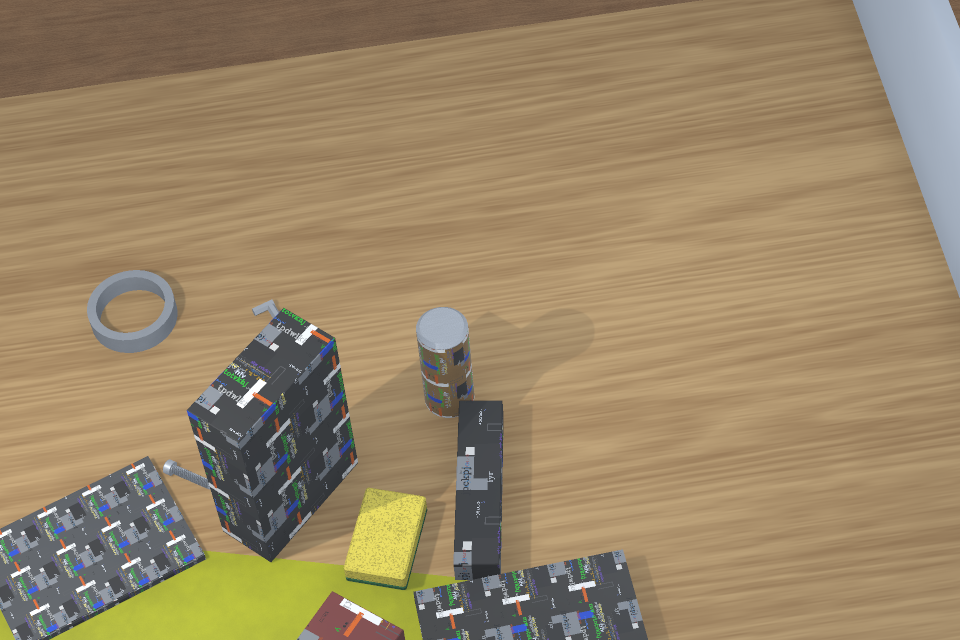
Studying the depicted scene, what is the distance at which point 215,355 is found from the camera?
2.183 meters

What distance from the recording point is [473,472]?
203.9 cm

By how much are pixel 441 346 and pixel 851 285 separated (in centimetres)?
48.6

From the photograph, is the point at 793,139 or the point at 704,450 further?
the point at 793,139

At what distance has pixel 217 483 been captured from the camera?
195.8 cm

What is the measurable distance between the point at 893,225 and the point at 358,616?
0.824 metres

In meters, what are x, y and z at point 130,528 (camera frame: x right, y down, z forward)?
(-0.357, 0.213, 2.046)

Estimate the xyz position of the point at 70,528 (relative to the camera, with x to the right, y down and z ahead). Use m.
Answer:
(-0.419, 0.213, 2.050)

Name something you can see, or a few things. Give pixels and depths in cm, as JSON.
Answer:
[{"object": "can", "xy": [445, 360], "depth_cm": 203.0}]

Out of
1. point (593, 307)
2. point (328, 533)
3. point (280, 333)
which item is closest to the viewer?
point (280, 333)

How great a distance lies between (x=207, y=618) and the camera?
199.3cm

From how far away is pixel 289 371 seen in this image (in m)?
1.887

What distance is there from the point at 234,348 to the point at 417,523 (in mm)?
318

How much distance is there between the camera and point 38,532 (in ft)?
6.722

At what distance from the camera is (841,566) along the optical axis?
1.995 meters

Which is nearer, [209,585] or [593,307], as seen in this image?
[209,585]

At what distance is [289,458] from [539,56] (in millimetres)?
703

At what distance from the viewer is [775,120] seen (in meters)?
2.343
